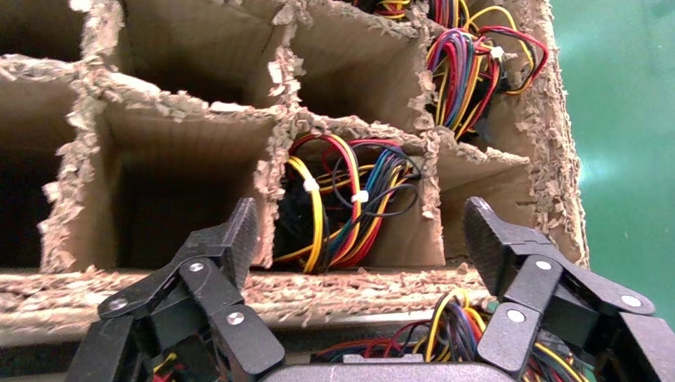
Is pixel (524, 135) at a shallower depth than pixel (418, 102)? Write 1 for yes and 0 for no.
0
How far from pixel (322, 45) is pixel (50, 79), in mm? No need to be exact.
About 157 millimeters.
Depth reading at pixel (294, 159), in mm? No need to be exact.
About 194 millimeters.
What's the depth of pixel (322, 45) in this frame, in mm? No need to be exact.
About 248 millimeters.
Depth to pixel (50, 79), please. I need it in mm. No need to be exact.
About 151 millimeters.
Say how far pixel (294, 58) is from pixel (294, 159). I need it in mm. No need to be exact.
About 63 millimeters.
